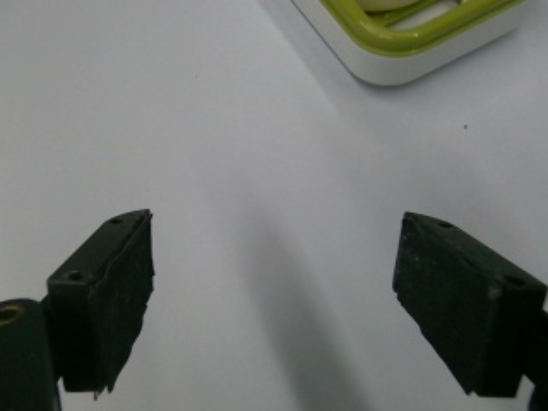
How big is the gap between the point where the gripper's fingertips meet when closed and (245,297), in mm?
58

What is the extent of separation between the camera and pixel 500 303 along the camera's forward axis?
69 mm

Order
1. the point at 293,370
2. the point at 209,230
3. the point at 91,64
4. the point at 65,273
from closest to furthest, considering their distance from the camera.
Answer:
the point at 65,273, the point at 293,370, the point at 209,230, the point at 91,64

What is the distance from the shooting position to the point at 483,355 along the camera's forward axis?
0.07 metres

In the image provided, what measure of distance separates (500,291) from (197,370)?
0.397 ft

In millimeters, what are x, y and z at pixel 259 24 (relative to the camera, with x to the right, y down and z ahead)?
(-9, -103, 212)

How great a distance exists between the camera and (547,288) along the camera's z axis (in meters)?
0.07

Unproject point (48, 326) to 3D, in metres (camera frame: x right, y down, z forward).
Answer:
(-0.040, 0.021, 0.062)

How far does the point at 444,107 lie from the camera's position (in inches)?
7.18

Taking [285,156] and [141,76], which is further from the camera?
[141,76]

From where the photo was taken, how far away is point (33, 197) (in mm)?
188

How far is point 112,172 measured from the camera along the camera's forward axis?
0.19 m

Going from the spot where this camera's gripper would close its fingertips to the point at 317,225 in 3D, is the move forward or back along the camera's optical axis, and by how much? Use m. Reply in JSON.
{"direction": "forward", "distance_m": 0.055}

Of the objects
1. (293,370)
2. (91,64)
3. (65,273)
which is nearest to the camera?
(65,273)

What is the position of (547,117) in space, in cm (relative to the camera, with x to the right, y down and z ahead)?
(11.9, -3.9, 17.5)

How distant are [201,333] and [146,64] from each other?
6.09 inches

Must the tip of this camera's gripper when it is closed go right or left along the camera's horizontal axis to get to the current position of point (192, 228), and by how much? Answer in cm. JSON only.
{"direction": "left", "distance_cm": 3.6}

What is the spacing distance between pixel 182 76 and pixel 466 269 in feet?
0.59

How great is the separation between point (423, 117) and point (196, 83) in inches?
4.64

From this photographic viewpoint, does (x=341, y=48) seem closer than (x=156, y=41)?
Yes

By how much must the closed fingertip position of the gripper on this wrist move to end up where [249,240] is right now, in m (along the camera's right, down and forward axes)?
(-0.009, 0.009, 0.056)

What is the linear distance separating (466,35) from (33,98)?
9.26 inches

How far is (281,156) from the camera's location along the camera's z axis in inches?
7.16

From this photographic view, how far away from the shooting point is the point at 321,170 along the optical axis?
177 millimetres

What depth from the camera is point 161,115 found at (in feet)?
0.65

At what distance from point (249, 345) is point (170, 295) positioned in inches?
1.62

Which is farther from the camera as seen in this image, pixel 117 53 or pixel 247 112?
pixel 117 53
